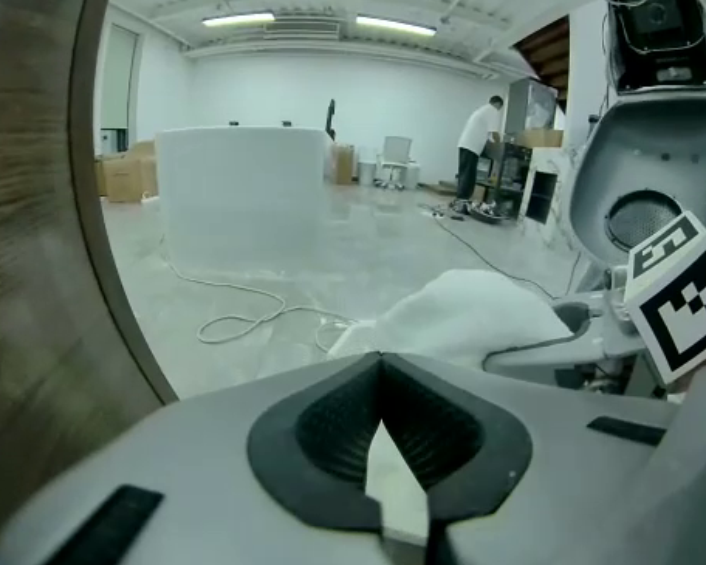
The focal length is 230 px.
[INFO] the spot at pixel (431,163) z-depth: 423 cm
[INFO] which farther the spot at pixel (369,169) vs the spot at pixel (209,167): the spot at pixel (369,169)
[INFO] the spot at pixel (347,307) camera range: 75 cm
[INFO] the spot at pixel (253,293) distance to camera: 79 cm
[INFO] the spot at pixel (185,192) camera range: 85 cm
